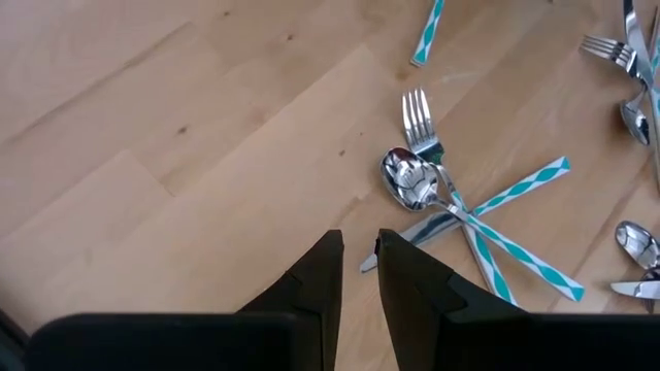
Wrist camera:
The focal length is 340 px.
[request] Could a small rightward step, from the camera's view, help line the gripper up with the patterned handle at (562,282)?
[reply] yes
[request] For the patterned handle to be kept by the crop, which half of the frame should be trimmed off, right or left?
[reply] left
